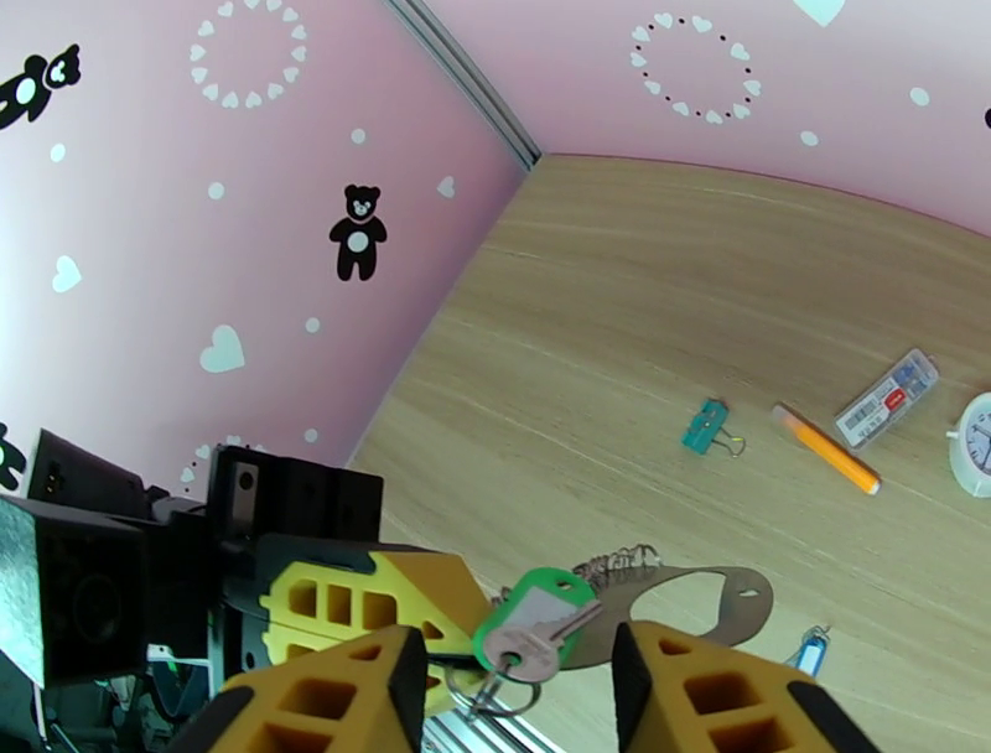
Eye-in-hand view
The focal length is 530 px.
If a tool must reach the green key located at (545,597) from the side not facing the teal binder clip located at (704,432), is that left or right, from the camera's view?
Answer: left
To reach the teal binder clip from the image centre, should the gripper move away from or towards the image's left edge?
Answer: away from
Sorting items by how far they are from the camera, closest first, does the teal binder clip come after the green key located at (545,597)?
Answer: yes
